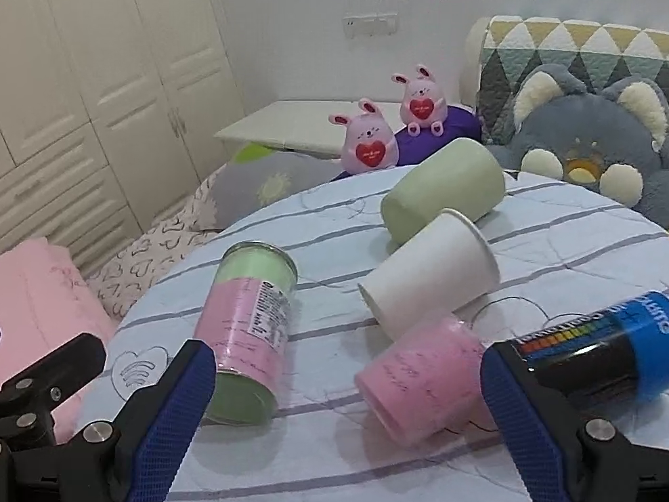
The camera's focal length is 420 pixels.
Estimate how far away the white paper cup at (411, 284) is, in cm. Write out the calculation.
True size ≈ 9.4 cm
Endpoints: (370, 310), (484, 239)
Size in the image = √((484 - 370)² + (310 - 239)²) = 134 px
Depth = focal length · true size / size in the image = 420 · 9.4 / 134 = 29.5 cm
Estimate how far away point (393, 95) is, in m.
1.507
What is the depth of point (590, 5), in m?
0.853
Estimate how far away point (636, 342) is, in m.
0.184
